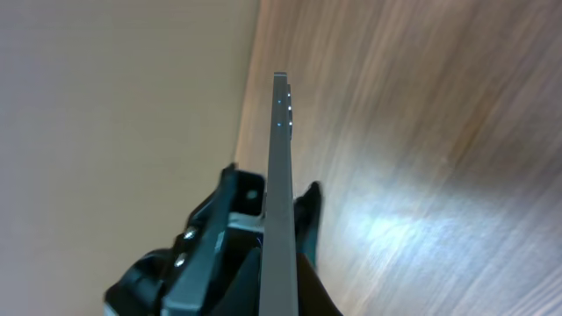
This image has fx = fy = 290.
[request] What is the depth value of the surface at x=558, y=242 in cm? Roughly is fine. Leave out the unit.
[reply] 27
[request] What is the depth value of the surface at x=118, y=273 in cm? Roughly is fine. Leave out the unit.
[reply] 59
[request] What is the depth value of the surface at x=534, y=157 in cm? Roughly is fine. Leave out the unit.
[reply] 27
